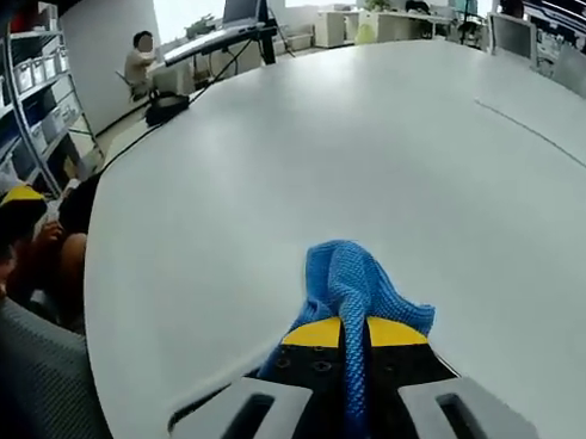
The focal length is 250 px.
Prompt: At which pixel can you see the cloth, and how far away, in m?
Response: <351, 292>, 0.113 meters

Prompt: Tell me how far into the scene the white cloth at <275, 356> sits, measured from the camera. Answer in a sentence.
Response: I can't see the white cloth here.

